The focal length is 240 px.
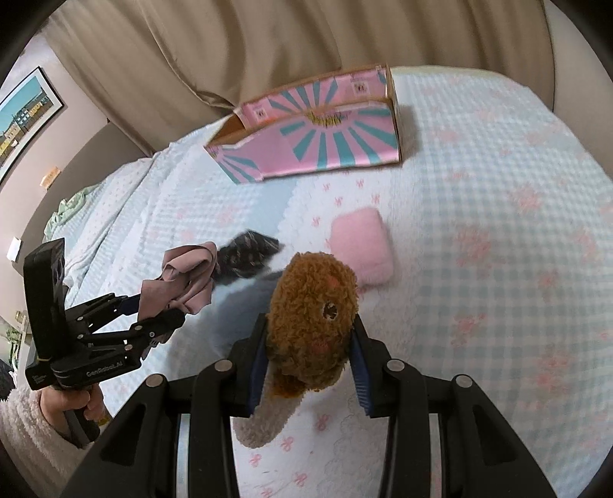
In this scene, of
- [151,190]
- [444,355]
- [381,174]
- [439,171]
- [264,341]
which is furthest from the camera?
[151,190]

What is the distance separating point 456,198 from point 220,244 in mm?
330

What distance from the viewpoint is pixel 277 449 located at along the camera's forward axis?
0.160 m

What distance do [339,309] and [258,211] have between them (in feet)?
0.934

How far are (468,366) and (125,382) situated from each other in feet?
1.559

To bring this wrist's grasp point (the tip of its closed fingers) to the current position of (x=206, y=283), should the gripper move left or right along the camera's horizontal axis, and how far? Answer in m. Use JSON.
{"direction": "left", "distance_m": 0.097}

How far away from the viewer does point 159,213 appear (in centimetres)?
53.3

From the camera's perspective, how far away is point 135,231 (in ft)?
1.842

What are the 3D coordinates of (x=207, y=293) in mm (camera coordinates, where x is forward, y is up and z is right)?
(212, -31, -95)

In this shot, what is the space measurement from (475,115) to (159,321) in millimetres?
531

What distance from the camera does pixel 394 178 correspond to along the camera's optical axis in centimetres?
27.5

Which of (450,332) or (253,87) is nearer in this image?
(450,332)

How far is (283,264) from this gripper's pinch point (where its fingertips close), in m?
0.154

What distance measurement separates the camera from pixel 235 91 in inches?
29.04

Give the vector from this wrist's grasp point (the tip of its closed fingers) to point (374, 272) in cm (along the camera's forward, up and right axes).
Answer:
(6.6, 2.7, 5.6)

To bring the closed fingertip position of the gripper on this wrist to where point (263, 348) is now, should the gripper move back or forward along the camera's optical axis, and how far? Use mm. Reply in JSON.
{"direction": "back", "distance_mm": 36}

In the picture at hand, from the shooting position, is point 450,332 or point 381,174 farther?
point 381,174

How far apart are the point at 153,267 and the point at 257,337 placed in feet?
1.387

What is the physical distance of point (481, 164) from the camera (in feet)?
0.740

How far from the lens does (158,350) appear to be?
27.9 centimetres

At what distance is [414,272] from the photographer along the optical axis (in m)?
0.206

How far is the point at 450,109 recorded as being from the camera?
304 millimetres

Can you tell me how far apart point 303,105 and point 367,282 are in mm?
384

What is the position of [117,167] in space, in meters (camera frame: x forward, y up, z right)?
(1.024, 0.584, -1.171)

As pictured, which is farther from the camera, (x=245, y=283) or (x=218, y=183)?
(x=218, y=183)

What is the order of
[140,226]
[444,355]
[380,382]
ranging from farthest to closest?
[140,226], [444,355], [380,382]

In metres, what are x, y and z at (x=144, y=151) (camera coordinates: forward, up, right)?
(1.157, 0.720, -1.065)
